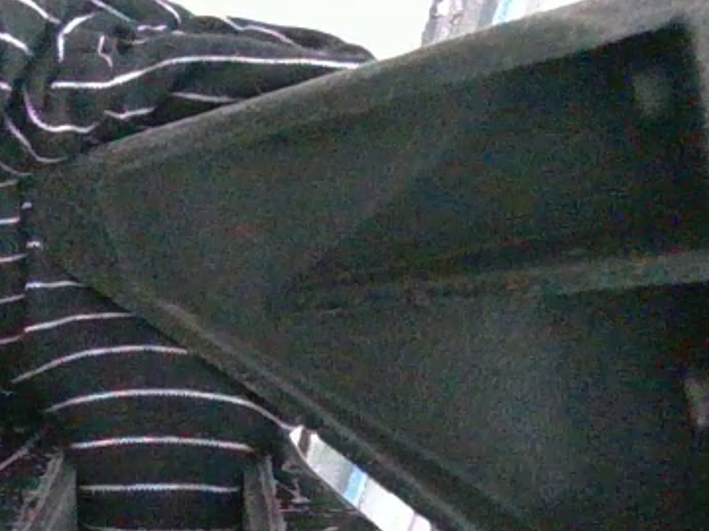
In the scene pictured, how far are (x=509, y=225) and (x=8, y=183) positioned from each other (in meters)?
0.059

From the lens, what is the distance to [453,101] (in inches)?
3.49

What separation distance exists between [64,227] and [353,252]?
0.036 m

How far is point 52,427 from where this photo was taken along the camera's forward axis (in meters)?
0.106

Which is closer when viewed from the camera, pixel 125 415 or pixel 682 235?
pixel 682 235

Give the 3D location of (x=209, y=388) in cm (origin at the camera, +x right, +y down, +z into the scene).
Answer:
(-1.9, 1.6, 10.8)

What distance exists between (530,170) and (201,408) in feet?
0.162

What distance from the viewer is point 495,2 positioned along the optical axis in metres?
0.316

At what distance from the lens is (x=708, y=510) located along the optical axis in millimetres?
93

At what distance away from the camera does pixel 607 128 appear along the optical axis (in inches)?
3.38

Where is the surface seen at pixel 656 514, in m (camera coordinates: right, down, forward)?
(0.031, 0.026, 0.095)

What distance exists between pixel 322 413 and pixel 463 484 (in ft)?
0.059

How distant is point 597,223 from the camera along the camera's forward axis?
0.088 meters

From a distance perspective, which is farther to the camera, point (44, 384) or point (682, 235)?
point (44, 384)

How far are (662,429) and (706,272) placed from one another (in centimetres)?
2.1

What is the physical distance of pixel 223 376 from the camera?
10.9 centimetres

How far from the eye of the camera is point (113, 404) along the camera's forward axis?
0.104m

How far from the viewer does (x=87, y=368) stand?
0.103 meters

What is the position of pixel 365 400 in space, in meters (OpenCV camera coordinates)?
(0.001, 0.016, 0.102)

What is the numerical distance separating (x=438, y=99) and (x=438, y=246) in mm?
16
